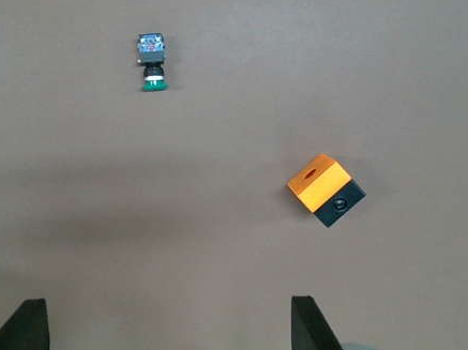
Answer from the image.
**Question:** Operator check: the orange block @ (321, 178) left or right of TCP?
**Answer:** Easy: right.

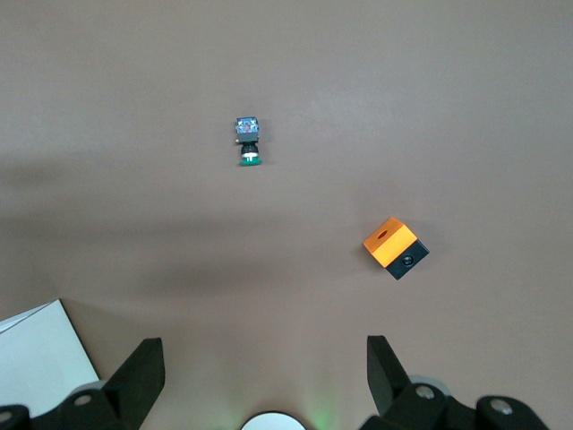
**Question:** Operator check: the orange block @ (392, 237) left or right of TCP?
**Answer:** Easy: right.

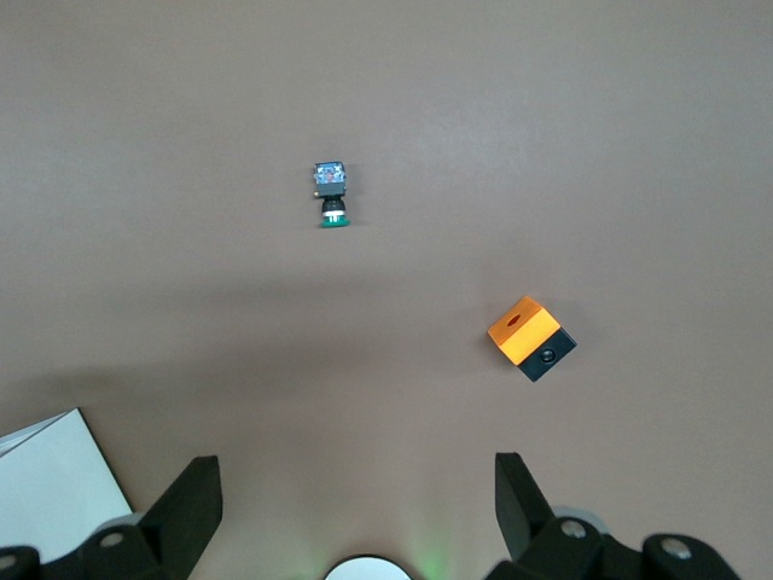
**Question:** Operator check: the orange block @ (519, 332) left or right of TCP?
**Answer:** Easy: right.

